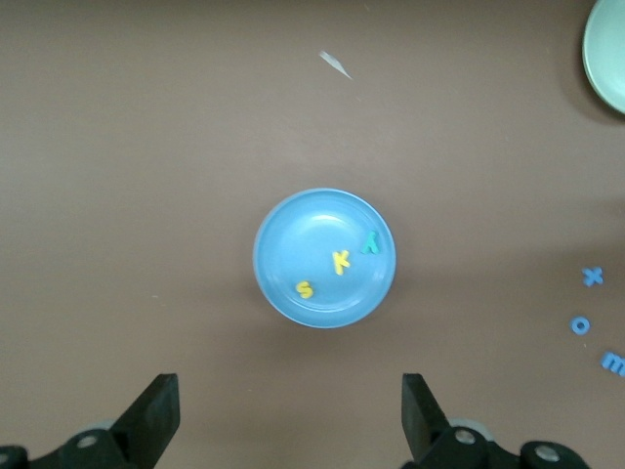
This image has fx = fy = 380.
<question>how far should the hand go to the side and up or down to be in front of the blue plate seen at (324, 246)
[m] Format: JSON Positive means right and up.</question>
<answer>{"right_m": 0.023, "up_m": 0.017}</answer>
<question>How far ahead along the tool axis is the blue plate seen at (324, 246) from the TCP, in m? Format: JSON</question>
<answer>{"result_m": 0.385}</answer>
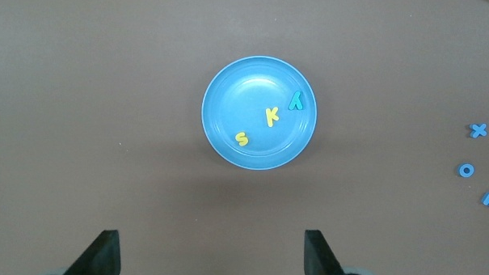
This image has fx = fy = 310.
<question>how far should the hand go to the side and up or down to be in front of the blue plate seen at (259, 103)
[m] Format: JSON Use signs: + is right and up.</question>
<answer>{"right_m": 0.057, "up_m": 0.055}</answer>
<question>How far ahead along the tool axis is the blue plate seen at (259, 103) from the TCP, in m? Format: JSON</question>
<answer>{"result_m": 0.396}</answer>
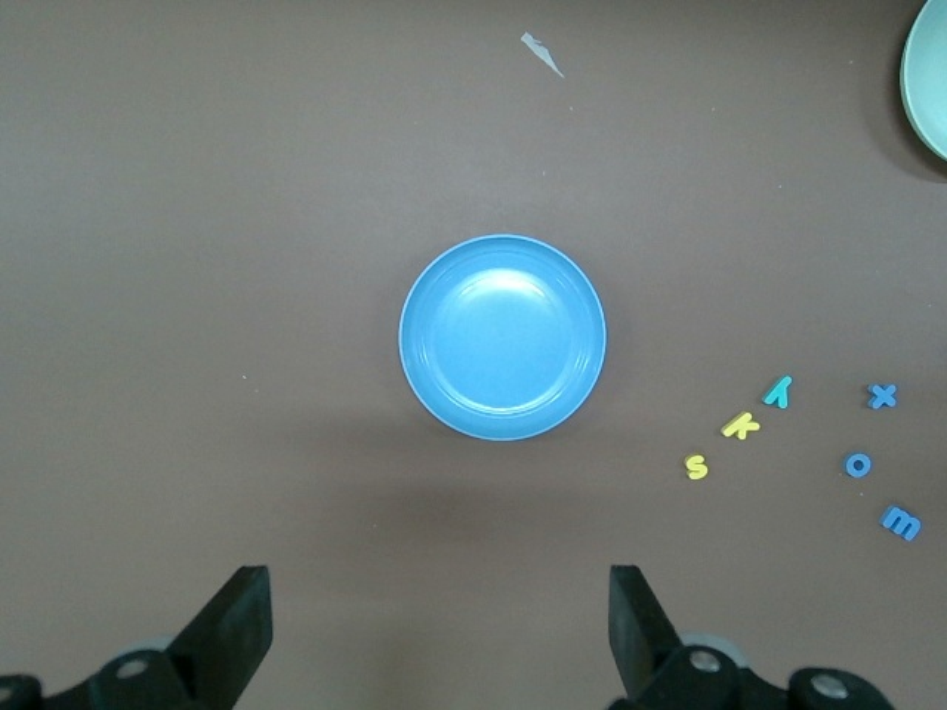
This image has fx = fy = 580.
<question>how far should the hand go to the side and up or down to be in front of the blue plate seen at (500, 339)
[m] Format: JSON Use signs: + is right and up.</question>
<answer>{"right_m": 0.032, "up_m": 0.048}</answer>
<question>How far ahead along the tool axis is the blue plate seen at (500, 339) from the TCP, in m? Format: JSON</question>
<answer>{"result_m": 0.406}</answer>
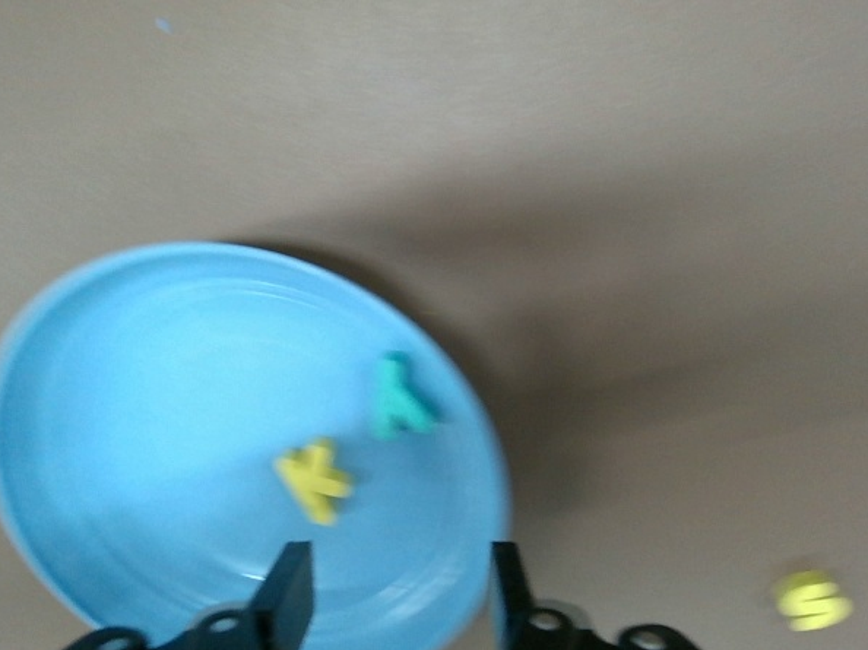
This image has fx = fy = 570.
<question>how far should the hand go to the side and up or down to be in front of the blue plate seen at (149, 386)
[m] Format: JSON Count right and up as positive.</question>
<answer>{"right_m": -0.101, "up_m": 0.046}</answer>
<question>How far ahead along the tool axis is the blue plate from the TCP, in m? Format: JSON</question>
<answer>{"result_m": 0.059}</answer>
